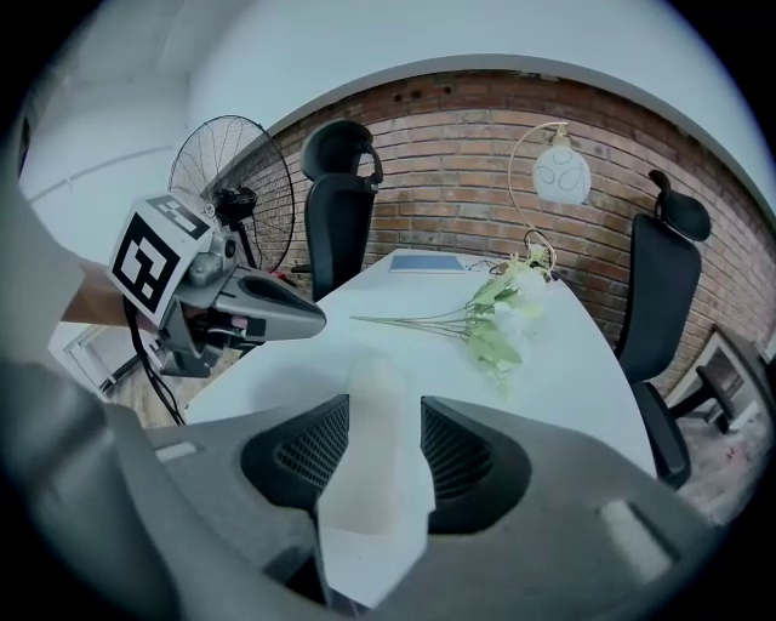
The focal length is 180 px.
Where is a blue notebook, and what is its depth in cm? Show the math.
Location: (410, 263)
Edge pixels: (391, 264), (461, 264)
Apparent span = 461 - 391 = 70 px
Real span ~ 21.8 cm
Depth = focal length * real span / apparent span = 180 * 21.8 / 70 = 56.1 cm
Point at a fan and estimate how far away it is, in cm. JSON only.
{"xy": [249, 165], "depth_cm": 92.5}
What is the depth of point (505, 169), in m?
0.480
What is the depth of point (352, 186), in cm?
37.9
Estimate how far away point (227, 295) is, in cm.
12.5
